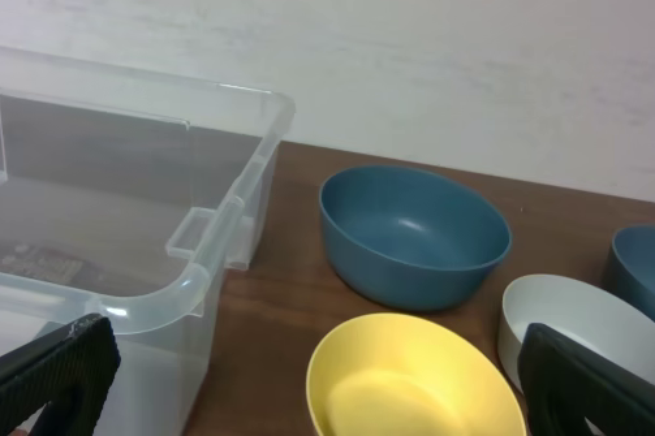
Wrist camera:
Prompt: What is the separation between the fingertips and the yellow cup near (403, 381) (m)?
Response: around 0.217 m

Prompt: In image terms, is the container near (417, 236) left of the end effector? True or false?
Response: false

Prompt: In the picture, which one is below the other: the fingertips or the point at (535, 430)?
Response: the point at (535, 430)

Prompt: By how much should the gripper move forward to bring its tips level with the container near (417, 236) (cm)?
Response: around 31.4 cm

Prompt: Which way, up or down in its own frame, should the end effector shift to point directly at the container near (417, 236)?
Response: down

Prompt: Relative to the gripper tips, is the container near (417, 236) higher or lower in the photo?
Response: higher

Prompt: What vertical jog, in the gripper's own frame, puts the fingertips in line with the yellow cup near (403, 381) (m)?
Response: down 0.158 m

